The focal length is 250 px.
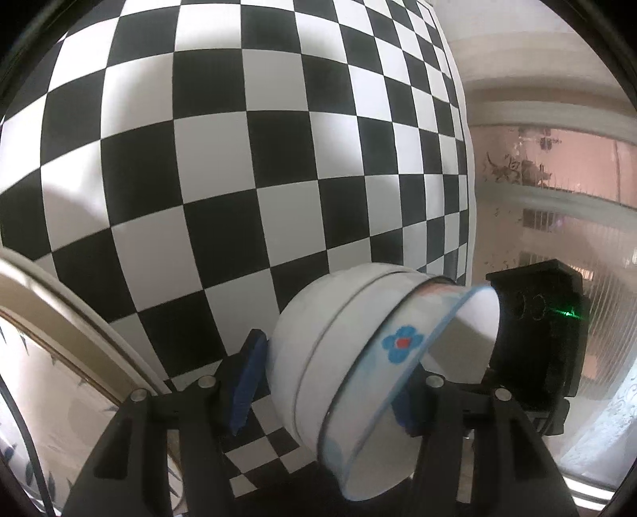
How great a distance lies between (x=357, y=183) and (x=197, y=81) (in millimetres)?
119

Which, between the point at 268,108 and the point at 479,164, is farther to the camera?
the point at 479,164

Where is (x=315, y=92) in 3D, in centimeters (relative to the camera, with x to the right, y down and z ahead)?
(-0.2, -11.1, 12.1)

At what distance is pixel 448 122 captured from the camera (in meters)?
0.208

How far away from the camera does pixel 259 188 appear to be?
120mm

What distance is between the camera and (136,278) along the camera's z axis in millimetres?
94

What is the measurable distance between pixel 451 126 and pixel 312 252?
0.745 ft

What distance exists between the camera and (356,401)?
7.3cm

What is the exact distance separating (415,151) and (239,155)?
152 millimetres

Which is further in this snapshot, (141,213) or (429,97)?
(429,97)

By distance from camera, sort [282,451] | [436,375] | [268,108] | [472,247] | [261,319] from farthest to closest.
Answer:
[472,247] → [282,451] → [261,319] → [268,108] → [436,375]

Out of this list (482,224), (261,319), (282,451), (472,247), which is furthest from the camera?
(482,224)

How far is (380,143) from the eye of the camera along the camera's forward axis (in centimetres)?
15.9

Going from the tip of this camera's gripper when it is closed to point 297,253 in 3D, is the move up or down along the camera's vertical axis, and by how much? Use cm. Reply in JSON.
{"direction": "up", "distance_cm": 4.6}

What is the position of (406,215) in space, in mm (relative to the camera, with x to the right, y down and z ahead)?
(74, -48, 193)

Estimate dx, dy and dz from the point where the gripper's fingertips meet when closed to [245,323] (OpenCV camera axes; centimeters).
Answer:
(-4.1, -0.5, 0.3)

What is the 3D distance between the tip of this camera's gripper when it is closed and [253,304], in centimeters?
4.0

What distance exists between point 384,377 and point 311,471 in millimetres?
237

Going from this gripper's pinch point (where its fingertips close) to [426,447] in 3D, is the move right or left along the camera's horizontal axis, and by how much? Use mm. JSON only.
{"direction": "right", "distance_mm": 29}

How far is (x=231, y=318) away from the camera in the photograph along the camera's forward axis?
128mm

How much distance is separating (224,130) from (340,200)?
0.083m

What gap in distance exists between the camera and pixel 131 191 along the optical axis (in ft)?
0.274

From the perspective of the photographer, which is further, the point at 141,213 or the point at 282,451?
the point at 282,451

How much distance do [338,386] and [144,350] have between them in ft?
0.334

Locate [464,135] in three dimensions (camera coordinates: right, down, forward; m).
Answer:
(0.184, -0.172, 0.231)

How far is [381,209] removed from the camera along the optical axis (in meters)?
0.174

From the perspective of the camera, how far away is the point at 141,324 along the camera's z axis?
0.098 meters
